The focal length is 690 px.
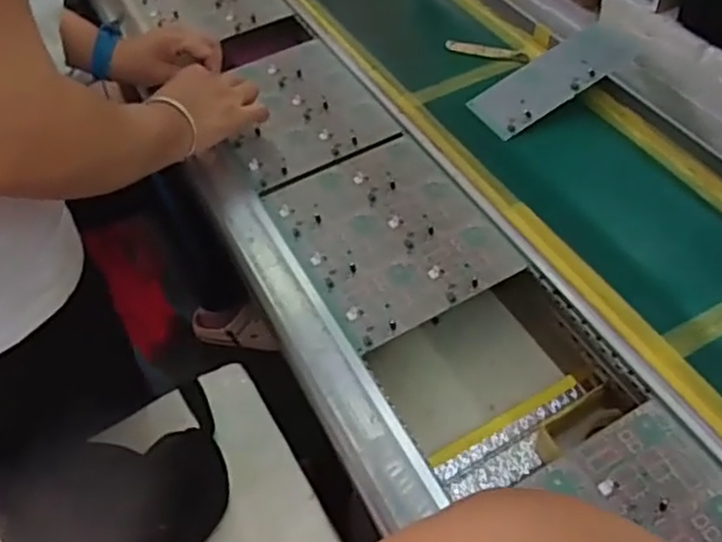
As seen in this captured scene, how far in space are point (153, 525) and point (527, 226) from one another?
0.473 metres

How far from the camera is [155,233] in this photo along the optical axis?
4.915 ft

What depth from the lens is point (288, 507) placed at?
71.2 centimetres

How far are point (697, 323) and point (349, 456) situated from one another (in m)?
0.299

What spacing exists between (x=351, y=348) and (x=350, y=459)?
0.096 m

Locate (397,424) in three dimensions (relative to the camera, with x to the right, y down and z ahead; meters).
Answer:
(0.028, 0.116, 0.528)

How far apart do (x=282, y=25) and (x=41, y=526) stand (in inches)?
25.88

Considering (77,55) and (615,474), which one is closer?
(615,474)

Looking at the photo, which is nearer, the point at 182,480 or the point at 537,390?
the point at 537,390

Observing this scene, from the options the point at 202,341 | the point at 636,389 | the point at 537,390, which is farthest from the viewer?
the point at 202,341

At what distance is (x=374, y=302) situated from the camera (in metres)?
0.609

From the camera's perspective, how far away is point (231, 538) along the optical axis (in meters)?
0.699

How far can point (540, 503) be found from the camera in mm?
317

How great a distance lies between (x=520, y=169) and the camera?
2.361 feet

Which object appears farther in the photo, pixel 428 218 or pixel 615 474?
pixel 428 218

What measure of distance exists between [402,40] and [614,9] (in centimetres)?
45.5

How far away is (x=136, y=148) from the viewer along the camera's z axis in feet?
1.774

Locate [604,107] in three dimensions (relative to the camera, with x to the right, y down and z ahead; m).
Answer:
(0.263, -0.176, 0.725)

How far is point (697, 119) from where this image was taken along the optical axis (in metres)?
0.707

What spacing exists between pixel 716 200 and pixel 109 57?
2.158ft

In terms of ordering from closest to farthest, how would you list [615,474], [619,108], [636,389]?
[615,474]
[636,389]
[619,108]

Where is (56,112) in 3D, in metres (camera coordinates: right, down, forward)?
(-0.182, -0.095, 0.416)

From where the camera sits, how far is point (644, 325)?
549 mm
